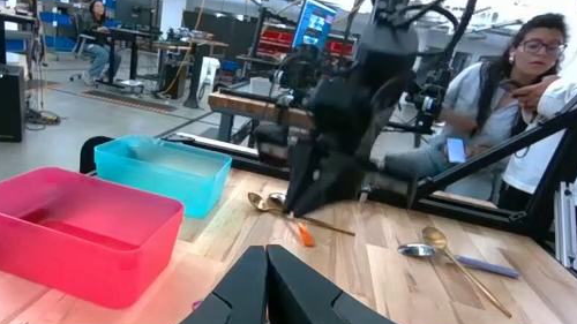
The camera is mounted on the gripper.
<question>The teal bin at [166, 175]: left or right of the hand?</question>
<answer>left</answer>
<question>The glossy pink bin at [64, 217]: left or right of the hand?</question>
<answer>left</answer>
<question>How far is the teal bin at [166, 175] in front of your fingers, counting only the direction they point, in inches? Round it. Spell it out.</question>
<answer>sixteen inches</answer>
<question>Estimate how much forward motion is left before the fingertips draw level with the glossy pink bin at [64, 217]. Measure in inches. Round it. Spell it out.</question>
<answer>thirteen inches</answer>
